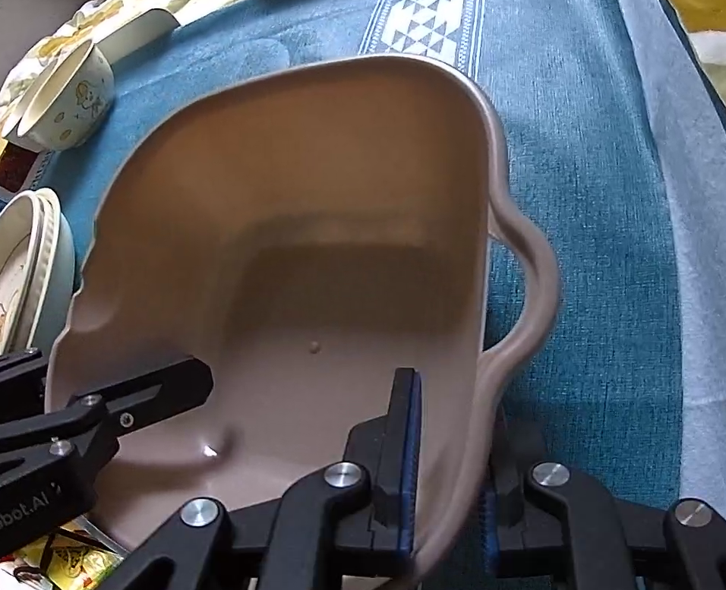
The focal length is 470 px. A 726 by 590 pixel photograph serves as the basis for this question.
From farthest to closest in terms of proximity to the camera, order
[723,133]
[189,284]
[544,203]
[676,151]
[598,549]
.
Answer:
[189,284] → [544,203] → [676,151] → [723,133] → [598,549]

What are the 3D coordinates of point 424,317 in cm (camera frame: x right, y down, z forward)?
(1.9, 0.7, 14.4)

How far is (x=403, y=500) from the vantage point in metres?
0.075

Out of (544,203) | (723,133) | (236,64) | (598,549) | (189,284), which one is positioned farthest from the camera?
(236,64)

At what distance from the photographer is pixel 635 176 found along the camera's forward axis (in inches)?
4.74

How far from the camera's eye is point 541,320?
79mm

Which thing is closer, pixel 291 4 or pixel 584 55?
pixel 584 55

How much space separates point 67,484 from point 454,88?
14.9cm

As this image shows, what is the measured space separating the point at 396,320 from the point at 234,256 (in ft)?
0.228

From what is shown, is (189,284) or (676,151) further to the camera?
(189,284)

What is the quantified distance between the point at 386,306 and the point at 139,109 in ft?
0.829

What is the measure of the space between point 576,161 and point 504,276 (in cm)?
4.5

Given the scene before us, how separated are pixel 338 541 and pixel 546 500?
0.114ft

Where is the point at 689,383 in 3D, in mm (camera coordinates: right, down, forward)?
(80, 24, 94)

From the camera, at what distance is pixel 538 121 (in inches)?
5.60

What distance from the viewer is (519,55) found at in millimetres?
158

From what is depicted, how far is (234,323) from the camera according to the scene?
16.9 centimetres

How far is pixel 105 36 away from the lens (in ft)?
1.094

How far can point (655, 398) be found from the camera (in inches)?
3.85

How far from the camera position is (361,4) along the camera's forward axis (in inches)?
8.62

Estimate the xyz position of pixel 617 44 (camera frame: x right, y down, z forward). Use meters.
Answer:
(0.092, -0.094, 0.137)

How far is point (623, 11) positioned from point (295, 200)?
0.476ft

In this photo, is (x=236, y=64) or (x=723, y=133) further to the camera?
(x=236, y=64)
